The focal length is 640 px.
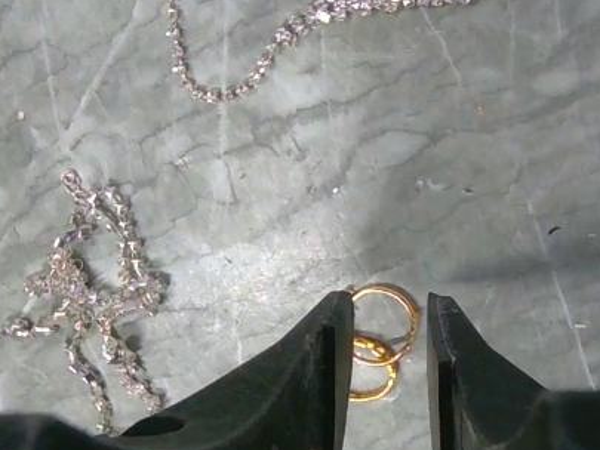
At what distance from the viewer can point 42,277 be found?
18.5 centimetres

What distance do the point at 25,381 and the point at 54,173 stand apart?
6.8cm

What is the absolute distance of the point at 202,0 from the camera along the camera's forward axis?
5.71 inches

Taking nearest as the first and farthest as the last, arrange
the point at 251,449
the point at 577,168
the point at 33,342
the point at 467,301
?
the point at 251,449
the point at 577,168
the point at 467,301
the point at 33,342

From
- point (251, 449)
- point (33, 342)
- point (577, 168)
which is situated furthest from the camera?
point (33, 342)

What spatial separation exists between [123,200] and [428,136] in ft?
0.255

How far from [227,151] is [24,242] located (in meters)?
0.063

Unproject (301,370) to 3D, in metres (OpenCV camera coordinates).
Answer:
(0.001, 0.022, 0.098)

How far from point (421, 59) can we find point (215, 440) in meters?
0.098

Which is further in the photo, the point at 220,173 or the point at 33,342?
the point at 33,342

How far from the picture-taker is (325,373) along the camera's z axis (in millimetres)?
111

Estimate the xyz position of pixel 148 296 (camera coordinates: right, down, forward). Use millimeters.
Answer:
(-39, 19, 179)

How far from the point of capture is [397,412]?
0.583 feet

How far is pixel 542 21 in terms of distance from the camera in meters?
0.129

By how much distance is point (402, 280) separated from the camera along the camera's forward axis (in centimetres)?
16.1

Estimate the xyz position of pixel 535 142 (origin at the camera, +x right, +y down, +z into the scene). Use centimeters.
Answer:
(5.3, -1.9, 13.9)

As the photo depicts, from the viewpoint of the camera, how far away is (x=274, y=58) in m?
0.146

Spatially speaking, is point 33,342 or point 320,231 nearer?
point 320,231

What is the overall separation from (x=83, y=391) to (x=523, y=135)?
5.69 inches

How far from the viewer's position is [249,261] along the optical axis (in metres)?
0.169

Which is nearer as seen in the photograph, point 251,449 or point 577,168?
point 251,449

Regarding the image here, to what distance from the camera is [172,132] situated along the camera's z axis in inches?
6.27

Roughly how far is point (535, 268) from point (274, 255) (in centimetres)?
6.5
